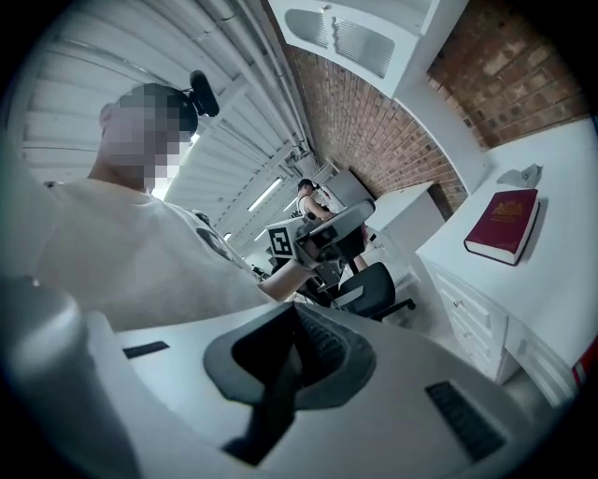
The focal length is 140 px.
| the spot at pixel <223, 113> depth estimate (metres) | 1.22 |
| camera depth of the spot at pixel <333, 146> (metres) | 2.23 |
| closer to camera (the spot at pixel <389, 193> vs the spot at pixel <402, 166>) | spot at pixel <402, 166> |
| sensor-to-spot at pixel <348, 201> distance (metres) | 2.46 |
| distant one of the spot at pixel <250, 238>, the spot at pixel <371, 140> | spot at pixel <250, 238> |
